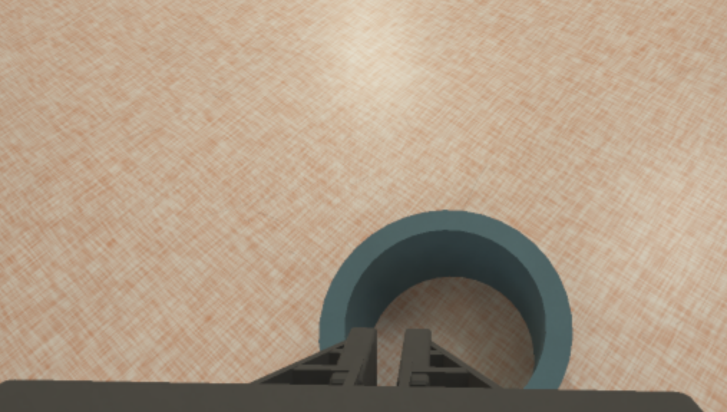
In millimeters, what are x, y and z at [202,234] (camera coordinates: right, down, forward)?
(-83, 15, 293)

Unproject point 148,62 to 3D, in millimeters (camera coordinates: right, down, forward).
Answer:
(-141, -97, 377)

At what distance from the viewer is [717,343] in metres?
0.207

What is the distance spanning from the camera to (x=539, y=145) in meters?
0.281

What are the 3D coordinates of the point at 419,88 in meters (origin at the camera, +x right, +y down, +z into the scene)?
(0.037, -0.074, 0.321)

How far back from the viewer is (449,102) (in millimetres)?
310

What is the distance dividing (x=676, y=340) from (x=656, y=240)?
0.168ft

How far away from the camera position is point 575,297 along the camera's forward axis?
0.761 ft

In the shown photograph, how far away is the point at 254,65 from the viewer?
35.7 centimetres

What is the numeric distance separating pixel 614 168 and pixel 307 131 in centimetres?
17.9

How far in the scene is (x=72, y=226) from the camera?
312 millimetres

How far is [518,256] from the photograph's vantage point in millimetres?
198

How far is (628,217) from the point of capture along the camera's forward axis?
24.7 centimetres

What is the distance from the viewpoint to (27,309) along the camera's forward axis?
0.947 feet
